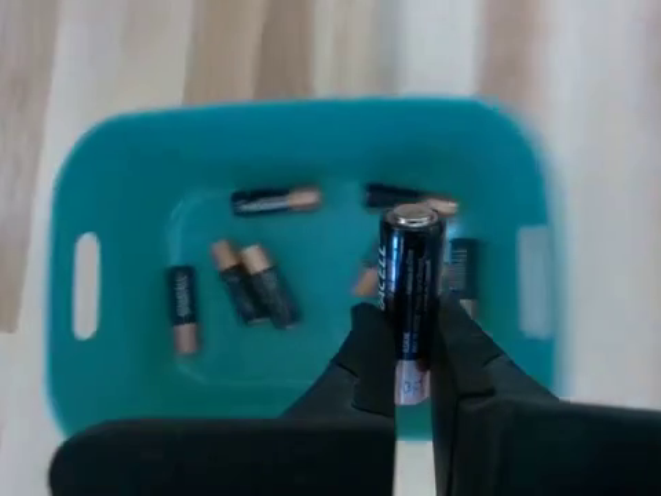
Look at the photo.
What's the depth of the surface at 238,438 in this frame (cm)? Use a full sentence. From the viewpoint of this photo, the surface at 238,438 is 3.5 cm away.
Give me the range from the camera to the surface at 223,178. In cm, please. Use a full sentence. The distance between the lens and the surface at 223,178 is 24.6 cm.
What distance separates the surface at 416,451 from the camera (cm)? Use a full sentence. The surface at 416,451 appears at a camera distance of 7.8 cm.
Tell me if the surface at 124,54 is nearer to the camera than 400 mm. Yes.
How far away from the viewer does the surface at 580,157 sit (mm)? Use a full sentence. Relative to the camera, the surface at 580,157 sits at a depth of 246 mm.
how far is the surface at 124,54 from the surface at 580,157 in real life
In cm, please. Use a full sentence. The real-world distance between the surface at 580,157 and the surface at 124,54 is approximately 28.1 cm.
